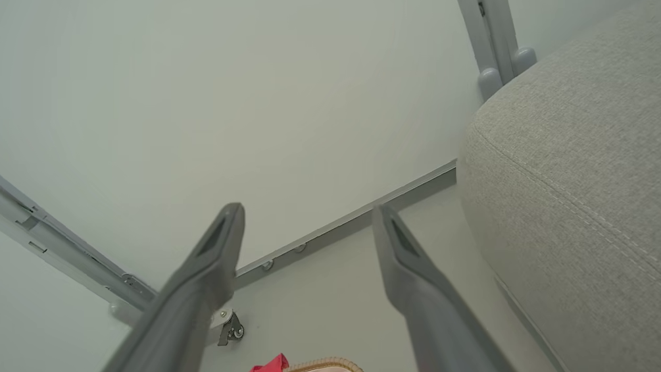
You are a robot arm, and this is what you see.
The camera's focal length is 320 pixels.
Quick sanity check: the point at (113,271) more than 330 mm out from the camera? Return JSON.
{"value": true}
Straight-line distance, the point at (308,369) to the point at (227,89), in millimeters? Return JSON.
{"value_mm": 493}
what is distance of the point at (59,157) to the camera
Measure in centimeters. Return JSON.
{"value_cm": 61.0}
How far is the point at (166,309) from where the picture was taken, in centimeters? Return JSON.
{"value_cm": 6.7}
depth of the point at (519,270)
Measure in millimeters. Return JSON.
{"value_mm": 336}
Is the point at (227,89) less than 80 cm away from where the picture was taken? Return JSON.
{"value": true}
